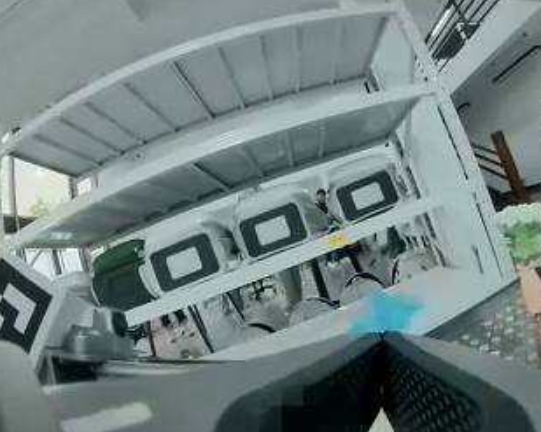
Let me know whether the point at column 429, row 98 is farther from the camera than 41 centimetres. Yes.
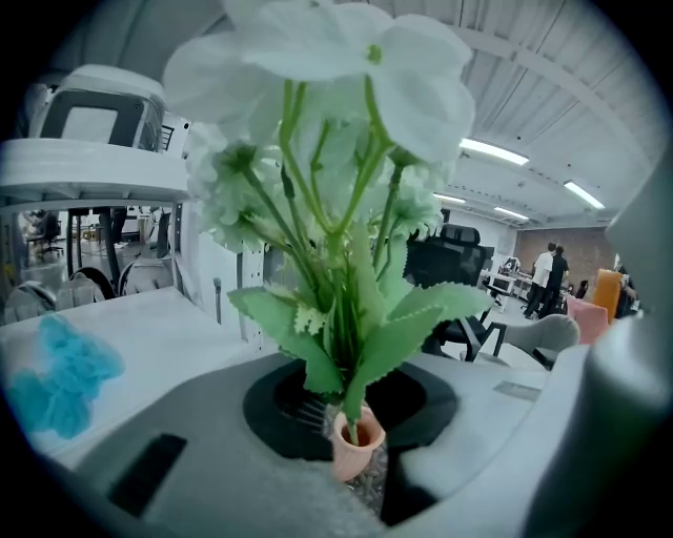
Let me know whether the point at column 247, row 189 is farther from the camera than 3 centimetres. Yes.
